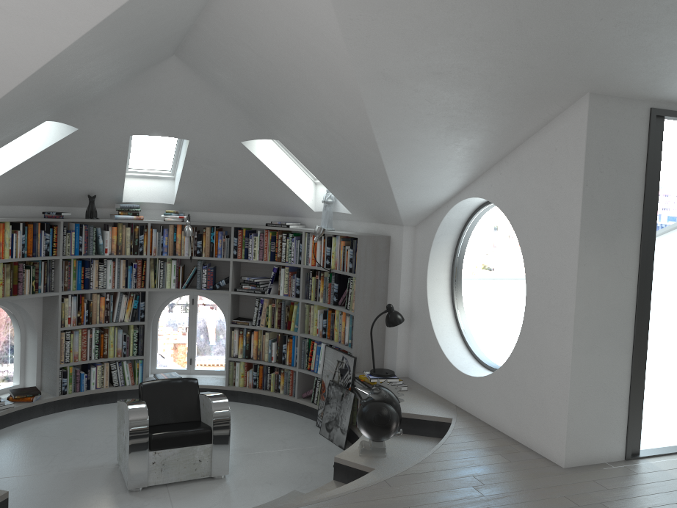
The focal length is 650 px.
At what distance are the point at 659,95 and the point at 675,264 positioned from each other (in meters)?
3.58

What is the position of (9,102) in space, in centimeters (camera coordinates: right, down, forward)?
(-192, -89, 380)

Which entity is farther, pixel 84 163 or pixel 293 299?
pixel 293 299

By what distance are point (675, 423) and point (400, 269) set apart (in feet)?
8.74

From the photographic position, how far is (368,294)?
6.46 metres

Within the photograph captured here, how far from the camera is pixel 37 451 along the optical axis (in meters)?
5.92

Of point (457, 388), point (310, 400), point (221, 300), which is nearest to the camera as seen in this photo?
point (457, 388)

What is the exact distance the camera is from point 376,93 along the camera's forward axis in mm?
3880

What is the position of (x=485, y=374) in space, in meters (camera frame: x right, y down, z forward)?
(1.22, 1.00, 5.42)

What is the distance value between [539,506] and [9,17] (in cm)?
373

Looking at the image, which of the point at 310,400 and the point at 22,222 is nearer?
the point at 22,222

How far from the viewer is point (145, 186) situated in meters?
7.48

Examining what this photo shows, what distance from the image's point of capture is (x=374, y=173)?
17.1 ft

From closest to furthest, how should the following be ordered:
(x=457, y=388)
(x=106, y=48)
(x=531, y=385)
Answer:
1. (x=106, y=48)
2. (x=531, y=385)
3. (x=457, y=388)

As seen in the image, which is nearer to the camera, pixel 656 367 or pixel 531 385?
pixel 531 385

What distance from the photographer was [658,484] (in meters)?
4.11

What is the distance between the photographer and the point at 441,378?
19.0 feet

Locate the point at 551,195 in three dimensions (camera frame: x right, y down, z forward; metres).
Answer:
(1.46, -0.40, 4.44)

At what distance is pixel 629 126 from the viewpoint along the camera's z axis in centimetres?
426

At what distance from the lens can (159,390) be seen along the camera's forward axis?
18.9 feet

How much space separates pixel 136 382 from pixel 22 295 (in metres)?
1.65

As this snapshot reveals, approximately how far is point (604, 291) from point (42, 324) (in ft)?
18.8

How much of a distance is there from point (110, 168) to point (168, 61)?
1.68 meters
